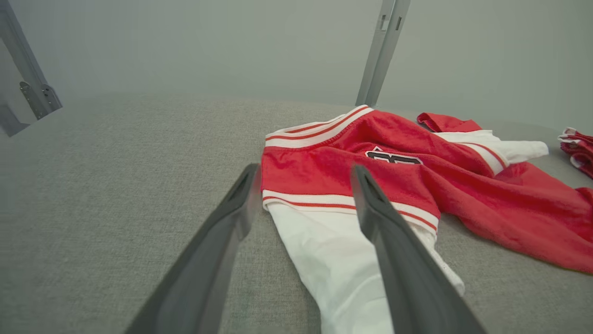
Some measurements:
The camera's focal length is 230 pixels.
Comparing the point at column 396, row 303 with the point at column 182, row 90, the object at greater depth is the point at column 182, row 90.
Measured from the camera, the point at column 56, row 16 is 21.7 in away.
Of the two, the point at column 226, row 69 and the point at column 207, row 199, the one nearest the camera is the point at column 207, row 199.
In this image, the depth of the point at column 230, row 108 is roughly 14.4 in.
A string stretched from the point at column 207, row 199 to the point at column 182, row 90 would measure 23.9 in.
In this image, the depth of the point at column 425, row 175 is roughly 8.5 in.
